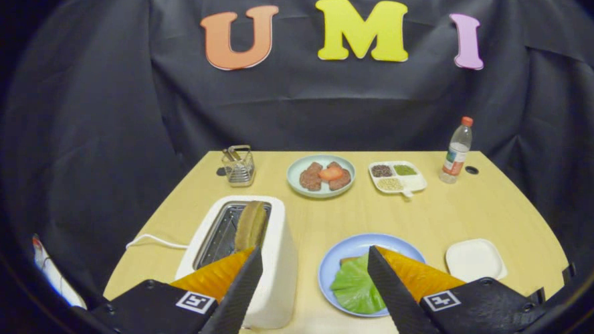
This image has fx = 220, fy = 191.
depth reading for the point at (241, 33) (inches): 27
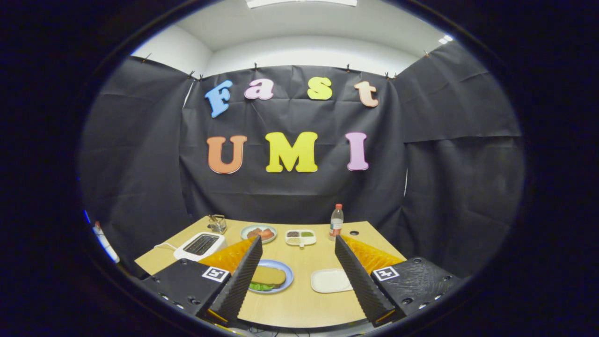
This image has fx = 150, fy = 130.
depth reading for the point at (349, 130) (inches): 41
